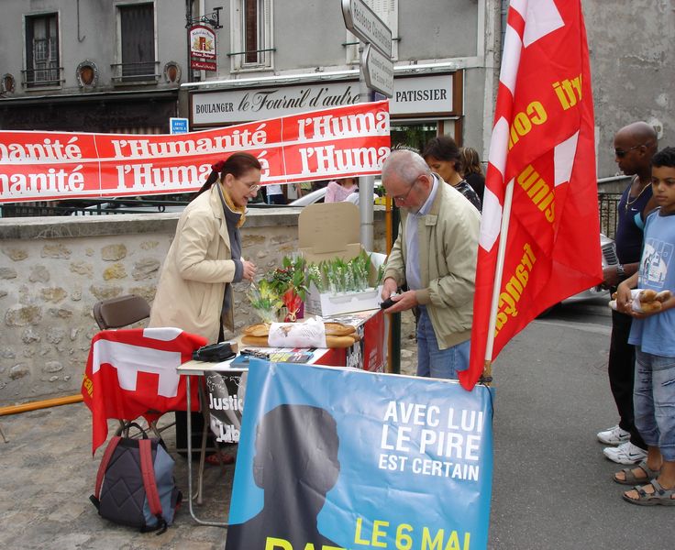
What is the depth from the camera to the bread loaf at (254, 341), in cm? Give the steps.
Edge pixels: (241, 340), (267, 342)
Physical size parallel to the image plane ≈ 14.2 cm
Size in pixels = √((267 − 241)² + (342 − 340)²) = 26 px
Focal length ≈ 730 px
Depth = focal length × physical size / size in pixels = 730 × 14.2 / 26 = 398.7 cm
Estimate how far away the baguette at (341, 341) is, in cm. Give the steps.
Edge pixels: (325, 340), (356, 340)
Physical size parallel to the image plane ≈ 16.1 cm
Size in pixels = 356 − 325 = 31 px
Depth = focal length × physical size / size in pixels = 730 × 16.1 / 31 = 379.1 cm
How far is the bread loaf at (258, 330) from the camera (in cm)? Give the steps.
Edge pixels: (243, 330), (269, 330)
Physical size parallel to the image plane ≈ 13.6 cm
Size in pixels = 269 − 243 = 26 px
Depth = focal length × physical size / size in pixels = 730 × 13.6 / 26 = 381.8 cm
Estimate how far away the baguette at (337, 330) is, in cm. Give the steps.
Edge pixels: (324, 328), (355, 329)
Physical size parallel to the image plane ≈ 16.5 cm
Size in pixels = √((355 − 324)² + (329 − 328)²) = 31 px
Depth = focal length × physical size / size in pixels = 730 × 16.5 / 31 = 388.5 cm
